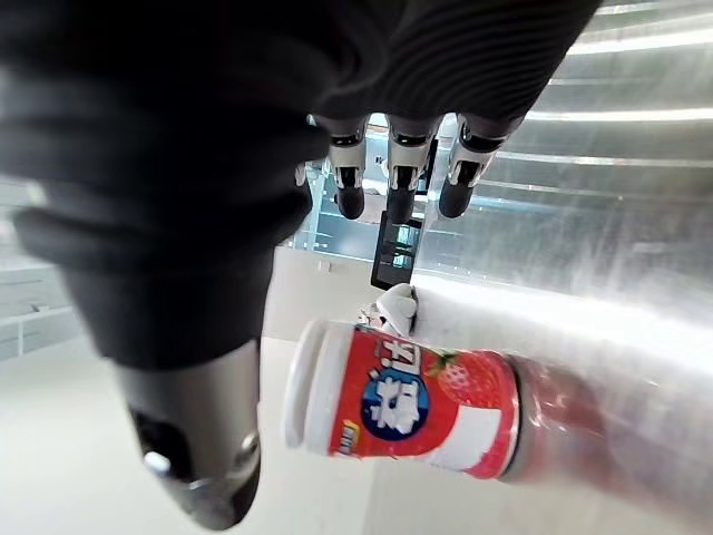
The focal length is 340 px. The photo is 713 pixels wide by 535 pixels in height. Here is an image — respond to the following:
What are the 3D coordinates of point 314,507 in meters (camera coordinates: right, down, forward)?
(-0.100, 0.688, 1.017)

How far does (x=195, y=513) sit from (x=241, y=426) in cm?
2.7

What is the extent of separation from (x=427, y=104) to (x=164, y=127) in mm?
74

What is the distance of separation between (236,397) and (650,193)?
0.195 meters

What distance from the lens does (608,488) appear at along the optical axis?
0.468 feet

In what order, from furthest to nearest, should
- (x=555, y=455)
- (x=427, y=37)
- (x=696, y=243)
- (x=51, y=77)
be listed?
(x=555, y=455)
(x=696, y=243)
(x=427, y=37)
(x=51, y=77)

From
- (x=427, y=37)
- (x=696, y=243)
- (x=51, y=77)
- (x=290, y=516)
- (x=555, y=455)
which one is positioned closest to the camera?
(x=51, y=77)

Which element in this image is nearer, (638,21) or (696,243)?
(696,243)

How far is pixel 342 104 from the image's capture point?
0.098 meters

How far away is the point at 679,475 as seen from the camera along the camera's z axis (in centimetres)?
11.7

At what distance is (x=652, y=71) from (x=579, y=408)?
17.3 cm

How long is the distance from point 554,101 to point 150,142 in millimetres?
290

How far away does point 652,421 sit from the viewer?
0.131 meters

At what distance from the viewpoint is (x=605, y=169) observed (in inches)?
7.32

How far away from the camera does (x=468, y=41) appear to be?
72 mm

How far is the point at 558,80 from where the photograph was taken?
245 millimetres

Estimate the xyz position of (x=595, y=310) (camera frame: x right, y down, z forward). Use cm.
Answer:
(12.6, 1.5, 17.2)

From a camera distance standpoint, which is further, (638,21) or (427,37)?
(638,21)

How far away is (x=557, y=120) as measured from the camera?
23.7 cm

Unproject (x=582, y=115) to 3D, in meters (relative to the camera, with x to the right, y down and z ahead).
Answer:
(0.149, -0.105, 0.213)

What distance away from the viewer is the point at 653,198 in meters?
0.152

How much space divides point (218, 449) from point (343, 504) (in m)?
1.155

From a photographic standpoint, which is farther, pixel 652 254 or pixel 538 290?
pixel 538 290
